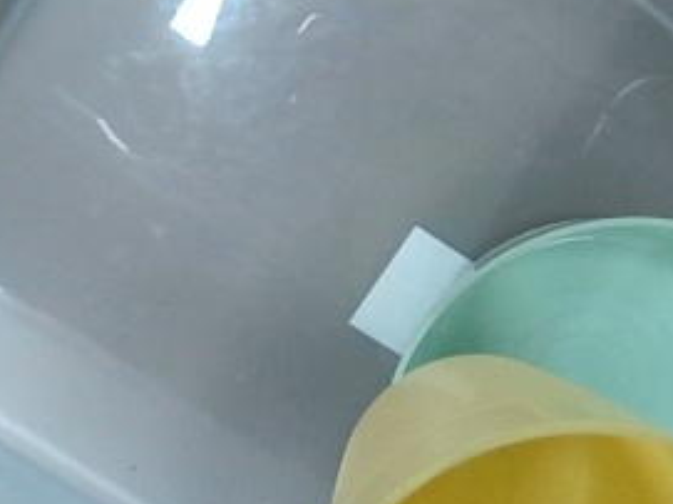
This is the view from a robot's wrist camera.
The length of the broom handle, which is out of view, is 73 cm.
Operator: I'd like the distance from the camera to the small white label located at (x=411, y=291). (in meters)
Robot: 0.281 m
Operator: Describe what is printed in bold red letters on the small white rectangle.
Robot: The small white rectangle has no red letters on it; it looks blank.
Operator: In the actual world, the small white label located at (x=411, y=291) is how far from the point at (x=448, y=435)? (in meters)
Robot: 0.130 m
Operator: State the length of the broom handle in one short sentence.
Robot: The broom handle is 73 cm long.
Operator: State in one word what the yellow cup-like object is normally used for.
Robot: Drinking
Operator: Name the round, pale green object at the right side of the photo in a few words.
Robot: A plate or shallow bowl
